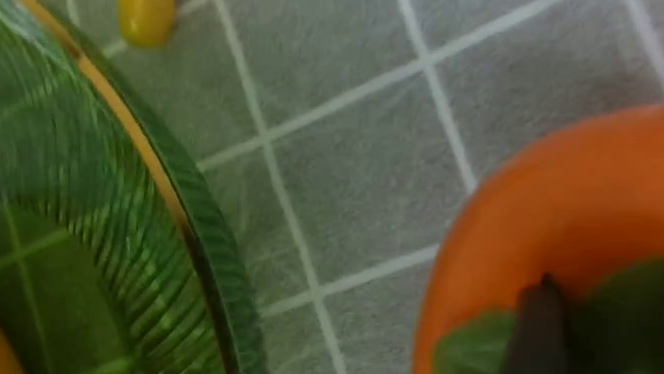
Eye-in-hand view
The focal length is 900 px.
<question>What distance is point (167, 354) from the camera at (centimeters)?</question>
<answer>24.5 cm.</answer>
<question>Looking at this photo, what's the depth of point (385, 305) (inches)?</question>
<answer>8.4 in.</answer>
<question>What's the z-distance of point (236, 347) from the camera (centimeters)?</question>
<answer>19.7 cm.</answer>
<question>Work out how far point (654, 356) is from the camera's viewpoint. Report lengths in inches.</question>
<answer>4.1 in.</answer>
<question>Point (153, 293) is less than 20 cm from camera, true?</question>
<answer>No.</answer>
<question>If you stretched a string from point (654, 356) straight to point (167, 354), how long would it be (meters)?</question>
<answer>0.164 m.</answer>
